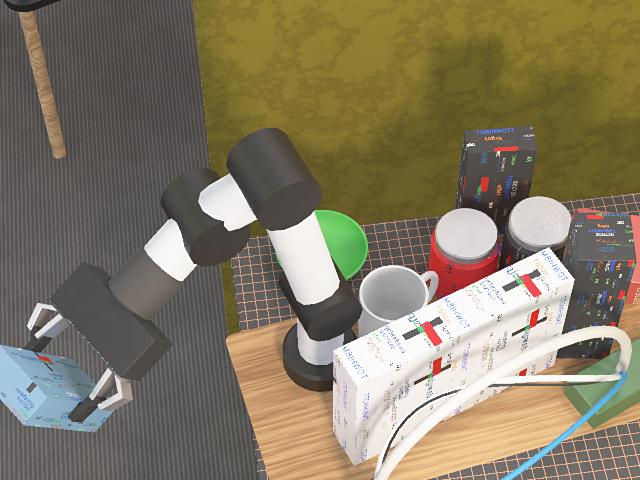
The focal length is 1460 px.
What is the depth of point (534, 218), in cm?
183.1
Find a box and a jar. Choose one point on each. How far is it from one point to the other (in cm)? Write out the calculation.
Box: pixel (45, 390), depth: about 155.5 cm
Jar: pixel (463, 250), depth: about 183.9 cm
Gap in the image plane: about 49.6 cm
Depth gap = 183.9 - 155.5 = 28.4 cm
Total distance = sqrt(gap in the image plane^2 + depth gap^2) = sqrt(49.6^2 + 28.4^2) = 57.2 cm
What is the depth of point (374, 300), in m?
1.885
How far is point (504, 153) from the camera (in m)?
1.851
